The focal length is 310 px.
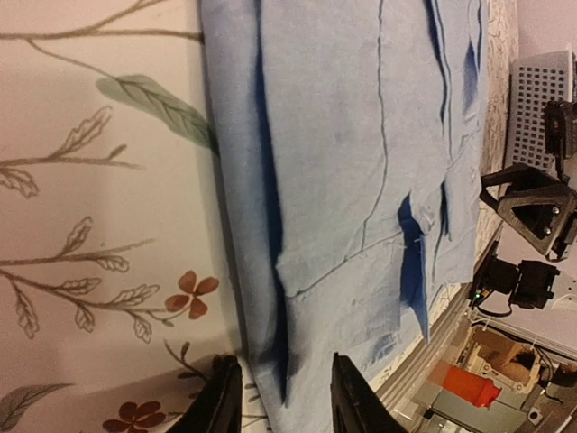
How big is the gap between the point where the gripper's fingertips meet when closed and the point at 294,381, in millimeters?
25

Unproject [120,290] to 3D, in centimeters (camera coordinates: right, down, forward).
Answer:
(-3.8, 1.8, 6.2)

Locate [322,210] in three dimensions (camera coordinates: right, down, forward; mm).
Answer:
(11, -1, 92)

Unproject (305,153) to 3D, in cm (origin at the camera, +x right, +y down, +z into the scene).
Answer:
(0.5, -1.6, 8.2)

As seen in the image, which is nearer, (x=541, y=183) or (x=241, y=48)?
(x=241, y=48)

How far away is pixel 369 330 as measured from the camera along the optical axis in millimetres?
149

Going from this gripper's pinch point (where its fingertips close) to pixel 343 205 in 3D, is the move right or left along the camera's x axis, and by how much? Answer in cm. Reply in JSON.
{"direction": "right", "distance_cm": 1.8}

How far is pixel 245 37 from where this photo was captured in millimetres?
64

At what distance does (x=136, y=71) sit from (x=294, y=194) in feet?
0.164

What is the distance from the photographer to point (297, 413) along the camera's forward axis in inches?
4.99

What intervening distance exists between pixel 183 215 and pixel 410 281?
0.431ft

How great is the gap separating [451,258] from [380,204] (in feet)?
0.493

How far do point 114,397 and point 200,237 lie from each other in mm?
52

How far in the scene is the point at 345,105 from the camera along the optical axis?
3.52 inches

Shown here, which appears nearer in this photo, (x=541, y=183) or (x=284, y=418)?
(x=284, y=418)

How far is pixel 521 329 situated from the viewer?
24.77 inches

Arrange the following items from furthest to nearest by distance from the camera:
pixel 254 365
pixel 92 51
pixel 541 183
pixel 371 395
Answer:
1. pixel 541 183
2. pixel 254 365
3. pixel 371 395
4. pixel 92 51

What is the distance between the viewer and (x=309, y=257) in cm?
9.4

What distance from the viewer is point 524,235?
0.227 metres

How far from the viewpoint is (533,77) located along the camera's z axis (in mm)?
333

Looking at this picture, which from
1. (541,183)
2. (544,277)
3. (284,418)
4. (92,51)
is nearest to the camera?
(92,51)

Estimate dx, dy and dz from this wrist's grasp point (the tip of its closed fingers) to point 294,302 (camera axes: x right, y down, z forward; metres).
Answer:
(0.002, -0.023, 0.001)

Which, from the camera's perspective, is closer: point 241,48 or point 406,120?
point 241,48

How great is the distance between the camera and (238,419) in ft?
0.284

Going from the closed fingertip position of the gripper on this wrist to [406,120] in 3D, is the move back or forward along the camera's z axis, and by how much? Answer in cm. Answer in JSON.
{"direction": "forward", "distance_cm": 2.3}

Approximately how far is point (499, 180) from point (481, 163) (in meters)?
0.033
